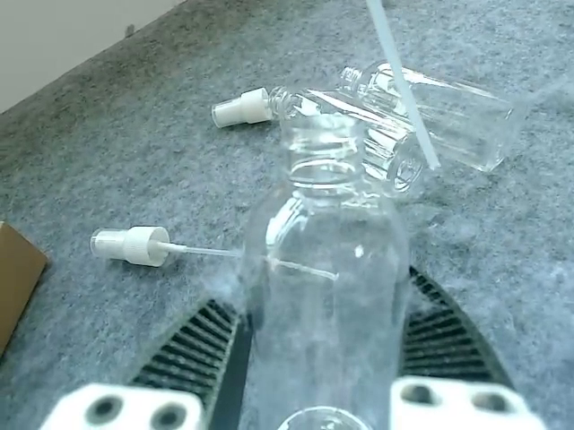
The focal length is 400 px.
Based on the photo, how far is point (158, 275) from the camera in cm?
23.7

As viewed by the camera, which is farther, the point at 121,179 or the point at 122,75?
the point at 122,75

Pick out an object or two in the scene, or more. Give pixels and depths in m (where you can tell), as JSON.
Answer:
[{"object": "clear open-necked bottle", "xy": [319, 233]}, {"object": "thin dip tube", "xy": [403, 84], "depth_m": 0.238}]

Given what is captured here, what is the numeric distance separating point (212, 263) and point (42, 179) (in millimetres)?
178

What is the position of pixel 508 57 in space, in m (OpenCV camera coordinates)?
(0.155, -0.109, 0.284)

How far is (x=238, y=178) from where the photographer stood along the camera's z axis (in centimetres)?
27.0

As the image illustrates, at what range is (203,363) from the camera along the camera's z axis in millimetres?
93

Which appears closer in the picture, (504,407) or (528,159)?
(504,407)

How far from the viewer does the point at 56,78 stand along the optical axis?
41.4cm

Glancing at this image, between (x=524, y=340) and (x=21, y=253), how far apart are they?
0.27 meters

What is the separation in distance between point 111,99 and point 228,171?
166 mm

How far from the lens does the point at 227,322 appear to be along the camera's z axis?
0.10m

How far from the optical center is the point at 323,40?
13.77 inches

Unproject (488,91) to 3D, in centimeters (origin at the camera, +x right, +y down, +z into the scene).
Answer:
(13.3, -8.1, 26.8)

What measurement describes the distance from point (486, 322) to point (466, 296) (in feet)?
0.04

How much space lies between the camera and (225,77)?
0.35 m

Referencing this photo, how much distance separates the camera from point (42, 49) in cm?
39.3
